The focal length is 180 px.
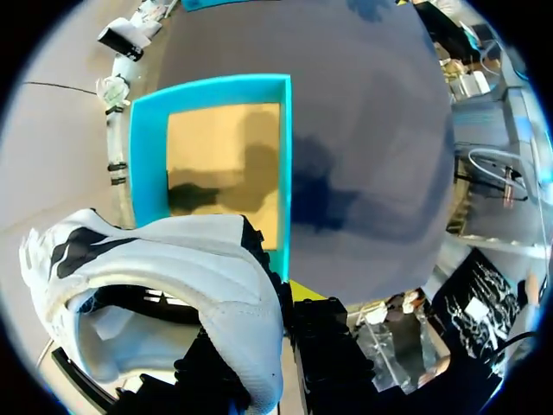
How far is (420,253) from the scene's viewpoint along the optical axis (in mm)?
497

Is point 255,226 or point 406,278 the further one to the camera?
point 406,278

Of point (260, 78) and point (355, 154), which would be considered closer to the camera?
point (260, 78)

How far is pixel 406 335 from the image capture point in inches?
53.26

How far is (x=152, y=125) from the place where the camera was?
0.983ft

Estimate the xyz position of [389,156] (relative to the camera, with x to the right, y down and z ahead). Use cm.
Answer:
(30.5, -14.9, 40.5)

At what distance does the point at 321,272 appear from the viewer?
19.19 inches

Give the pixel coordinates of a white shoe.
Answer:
(174, 277)

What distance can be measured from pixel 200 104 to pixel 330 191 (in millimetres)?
364

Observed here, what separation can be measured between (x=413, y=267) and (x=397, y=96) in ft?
1.909

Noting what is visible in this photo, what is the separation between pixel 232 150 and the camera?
1.274 ft

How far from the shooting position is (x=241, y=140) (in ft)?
1.256

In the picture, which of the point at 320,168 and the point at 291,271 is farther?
the point at 291,271

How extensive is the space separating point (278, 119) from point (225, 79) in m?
0.168

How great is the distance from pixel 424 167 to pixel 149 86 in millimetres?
843

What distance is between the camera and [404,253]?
49.0 cm

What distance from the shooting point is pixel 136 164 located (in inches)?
10.71

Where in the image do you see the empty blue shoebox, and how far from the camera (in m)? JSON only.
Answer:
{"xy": [217, 86], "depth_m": 0.249}

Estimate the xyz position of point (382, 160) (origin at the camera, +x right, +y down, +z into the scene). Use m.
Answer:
(0.281, -0.135, 0.408)
